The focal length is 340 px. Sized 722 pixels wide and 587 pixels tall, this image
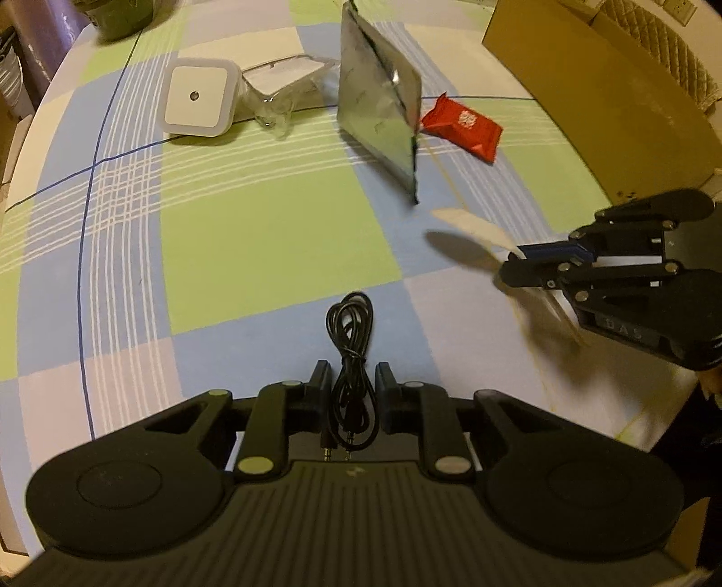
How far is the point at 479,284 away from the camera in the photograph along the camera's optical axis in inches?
8.57

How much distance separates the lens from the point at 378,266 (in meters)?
0.21

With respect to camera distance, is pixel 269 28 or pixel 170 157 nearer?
pixel 170 157

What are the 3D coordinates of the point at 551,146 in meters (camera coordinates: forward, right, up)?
(0.292, 0.209, 0.151)

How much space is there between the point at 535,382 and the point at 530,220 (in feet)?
0.43

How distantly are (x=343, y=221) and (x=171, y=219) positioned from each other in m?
0.12

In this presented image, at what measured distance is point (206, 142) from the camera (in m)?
0.24

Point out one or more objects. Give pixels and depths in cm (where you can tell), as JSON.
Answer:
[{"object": "white square night light", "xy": [198, 97], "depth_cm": 21.0}, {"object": "bundled black audio cable", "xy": [349, 361]}, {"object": "clear plastic packet", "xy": [280, 86]}, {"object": "tall brown cardboard box", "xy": [586, 86], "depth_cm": 24.2}]

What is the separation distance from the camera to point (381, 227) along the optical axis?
22.5cm

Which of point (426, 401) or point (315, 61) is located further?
point (315, 61)

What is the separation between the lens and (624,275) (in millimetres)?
123

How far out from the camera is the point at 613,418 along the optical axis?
0.19 meters

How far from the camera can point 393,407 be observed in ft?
0.32

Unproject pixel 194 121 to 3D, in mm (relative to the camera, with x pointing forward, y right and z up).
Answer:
(219, -126, 130)

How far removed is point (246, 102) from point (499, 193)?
0.724 feet

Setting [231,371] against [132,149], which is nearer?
[231,371]

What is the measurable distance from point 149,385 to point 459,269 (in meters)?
0.21

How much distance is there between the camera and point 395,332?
0.20 metres
